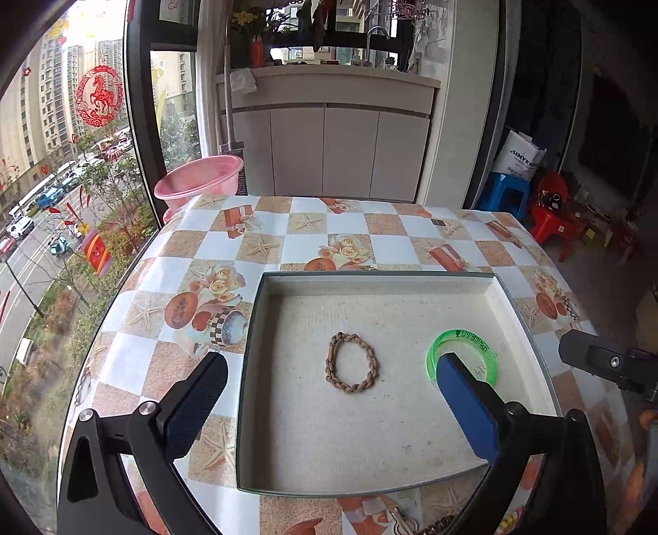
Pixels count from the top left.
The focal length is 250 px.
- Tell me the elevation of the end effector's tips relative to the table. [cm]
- Approximately 10.2 centimetres.
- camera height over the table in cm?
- Approximately 21.9 centimetres.
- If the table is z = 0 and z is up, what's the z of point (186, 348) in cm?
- Approximately 0.0 centimetres.
